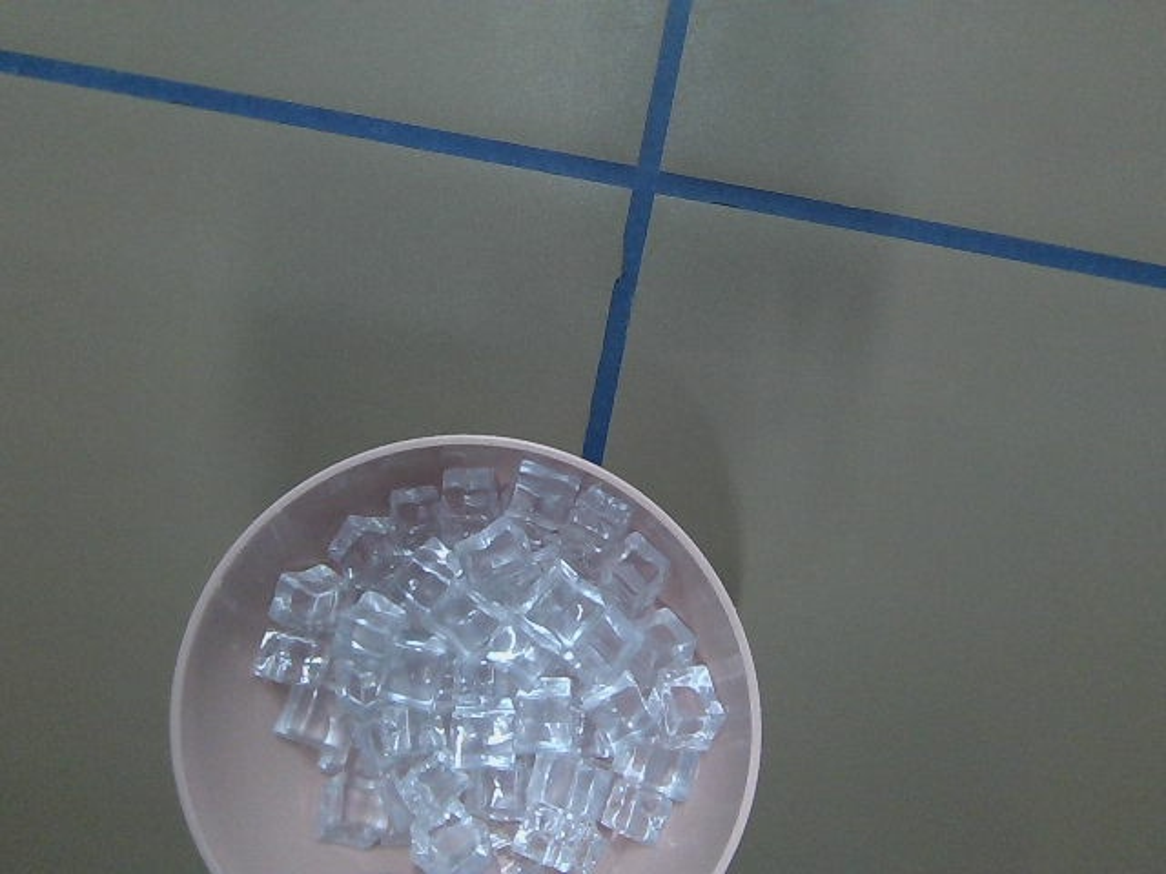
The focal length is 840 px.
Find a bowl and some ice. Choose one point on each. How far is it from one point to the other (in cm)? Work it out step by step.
Bowl: pixel (248, 787), depth: about 32.0 cm
Ice: pixel (638, 811), depth: about 33.2 cm
Offset in the image plane: about 15.0 cm
Depth offset = 33.2 - 32.0 = 1.2 cm
Straight-line distance = sqrt(offset in the image plane^2 + depth offset^2) = sqrt(15.0^2 + 1.2^2) = 15.0 cm
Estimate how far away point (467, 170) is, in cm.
38.0
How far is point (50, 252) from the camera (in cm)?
38.2
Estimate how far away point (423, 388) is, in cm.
38.2
